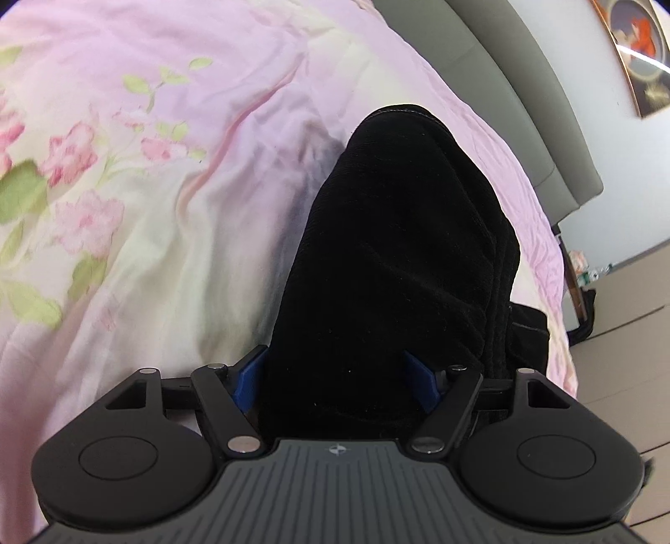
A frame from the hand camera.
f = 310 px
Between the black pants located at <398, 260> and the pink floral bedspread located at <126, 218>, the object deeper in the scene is the black pants.
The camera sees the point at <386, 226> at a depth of 153 millimetres.
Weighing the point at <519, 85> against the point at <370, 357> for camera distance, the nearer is the point at <370, 357>.
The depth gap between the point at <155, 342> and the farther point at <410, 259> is 37 millimetres.
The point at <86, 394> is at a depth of 85 millimetres.
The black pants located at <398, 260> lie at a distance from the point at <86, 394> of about 151 millimetres.
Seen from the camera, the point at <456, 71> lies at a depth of 864 millimetres.
